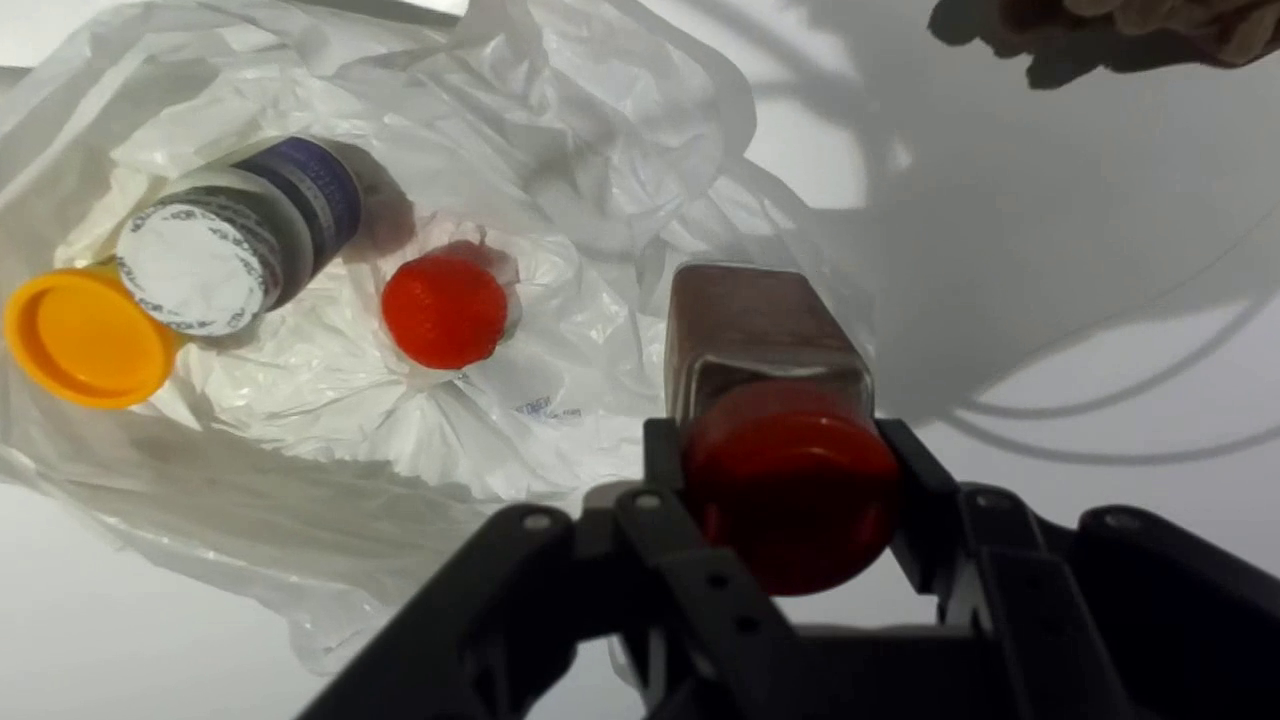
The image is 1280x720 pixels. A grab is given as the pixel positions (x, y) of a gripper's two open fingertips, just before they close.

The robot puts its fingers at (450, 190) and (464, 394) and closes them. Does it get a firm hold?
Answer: Yes

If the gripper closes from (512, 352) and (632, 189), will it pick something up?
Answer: No

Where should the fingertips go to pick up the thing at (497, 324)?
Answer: [[385, 366], [533, 233]]

